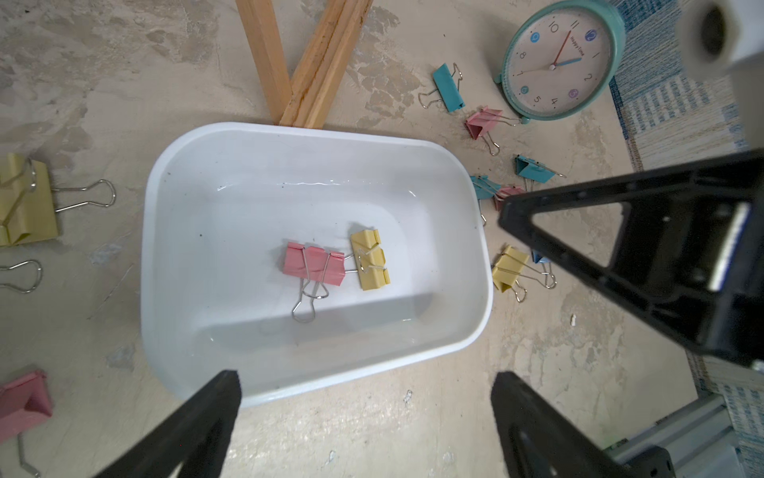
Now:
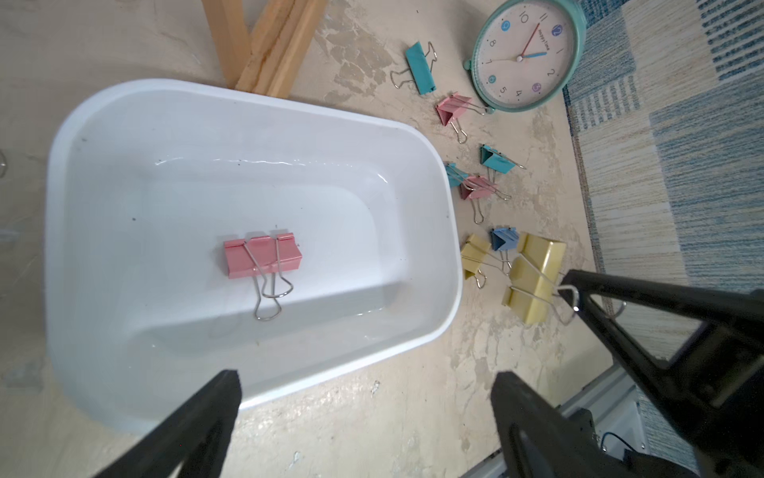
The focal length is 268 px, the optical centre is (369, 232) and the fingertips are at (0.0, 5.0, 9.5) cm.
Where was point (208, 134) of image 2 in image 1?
[257, 163]
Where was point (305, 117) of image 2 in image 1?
[337, 143]
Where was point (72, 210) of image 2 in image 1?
[160, 228]
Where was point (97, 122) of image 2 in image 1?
[177, 160]
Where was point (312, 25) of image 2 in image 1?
[344, 63]
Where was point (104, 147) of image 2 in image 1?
[181, 179]
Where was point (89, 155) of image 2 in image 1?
[172, 185]
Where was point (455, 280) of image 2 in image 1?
[485, 291]
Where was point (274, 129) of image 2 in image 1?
[311, 155]
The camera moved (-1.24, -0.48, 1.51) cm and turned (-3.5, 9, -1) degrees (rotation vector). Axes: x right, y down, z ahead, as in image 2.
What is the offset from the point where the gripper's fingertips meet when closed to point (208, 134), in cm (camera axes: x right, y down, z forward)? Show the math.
Same point in image 1: (257, 163)
Lens distortion: small
Corrected for the turn = (257, 163) rotated by (3.5, -9, 1) degrees = (202, 136)
Disparity in x = 202 − 208 = -6 px, too small to triangulate
Estimated depth ≈ 17.3 cm
Right of the camera ≈ -10.4 cm
Down from the camera ≈ -5.9 cm
From the fingertips = (right, down, depth) − fingertips = (-10.4, -5.9, 17.3) − (0.0, 5.0, 9.5) = (-10.4, -10.9, 7.8) cm
Would closing now pinch that exact spot? no
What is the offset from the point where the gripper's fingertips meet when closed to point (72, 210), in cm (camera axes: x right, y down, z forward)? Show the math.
Same point in image 1: (160, 228)
Lens distortion: small
Corrected for the turn = (160, 228) rotated by (3.5, -9, 1) degrees = (81, 205)
Disparity in x = 81 − 72 = 9 px, too small to triangulate
Estimated depth ≈ 11.4 cm
Right of the camera = (x − centre x) × depth / focal length = (72 − 369) × 11.4 / 268 = -12.6 cm
Down from the camera = (y − centre y) × depth / focal length = (210 − 232) × 11.4 / 268 = -0.9 cm
From the fingertips = (right, down, depth) − fingertips = (-12.6, -0.9, 11.4) − (0.0, 5.0, 9.5) = (-12.6, -5.9, 1.9) cm
Would closing now pinch that exact spot? no
